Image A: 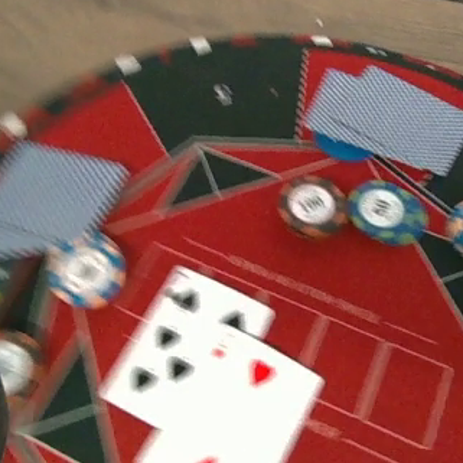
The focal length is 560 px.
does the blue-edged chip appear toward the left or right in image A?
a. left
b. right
b.
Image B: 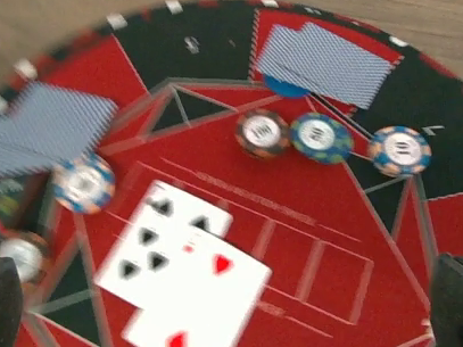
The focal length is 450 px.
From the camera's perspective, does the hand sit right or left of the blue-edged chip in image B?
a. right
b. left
b.
